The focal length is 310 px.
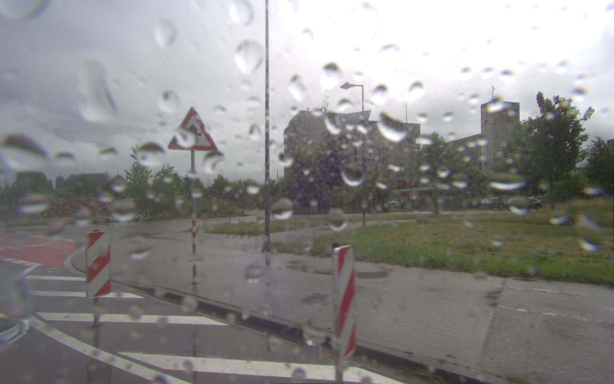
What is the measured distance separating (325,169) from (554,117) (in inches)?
543

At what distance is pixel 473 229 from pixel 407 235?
454 cm

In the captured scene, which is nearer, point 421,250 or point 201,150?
point 201,150

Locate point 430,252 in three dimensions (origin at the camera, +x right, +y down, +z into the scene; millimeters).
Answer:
(2797, 1203, 7155)

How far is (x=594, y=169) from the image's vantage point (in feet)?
114

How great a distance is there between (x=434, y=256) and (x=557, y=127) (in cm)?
1499

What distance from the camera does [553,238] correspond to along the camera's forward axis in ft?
35.3

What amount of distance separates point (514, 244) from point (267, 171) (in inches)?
305

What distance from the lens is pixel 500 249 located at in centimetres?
877

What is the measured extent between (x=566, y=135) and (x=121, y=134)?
20.3 m

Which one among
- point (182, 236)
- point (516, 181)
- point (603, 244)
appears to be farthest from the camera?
point (516, 181)

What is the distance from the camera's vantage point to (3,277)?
6279 mm

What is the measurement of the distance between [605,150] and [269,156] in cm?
4197

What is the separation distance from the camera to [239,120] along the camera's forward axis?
559cm

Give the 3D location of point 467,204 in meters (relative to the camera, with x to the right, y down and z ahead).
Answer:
(22.69, 0.94, 44.54)

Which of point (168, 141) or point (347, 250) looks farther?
point (347, 250)

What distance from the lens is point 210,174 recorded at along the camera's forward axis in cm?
591

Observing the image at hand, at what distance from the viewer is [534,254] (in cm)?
778

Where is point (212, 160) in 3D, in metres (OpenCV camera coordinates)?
(-1.77, -0.67, 5.87)

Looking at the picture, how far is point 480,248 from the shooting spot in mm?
8839

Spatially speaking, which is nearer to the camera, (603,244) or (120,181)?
(603,244)

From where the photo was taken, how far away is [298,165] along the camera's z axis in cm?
4010

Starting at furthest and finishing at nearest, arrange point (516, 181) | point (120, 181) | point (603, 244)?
1. point (516, 181)
2. point (120, 181)
3. point (603, 244)
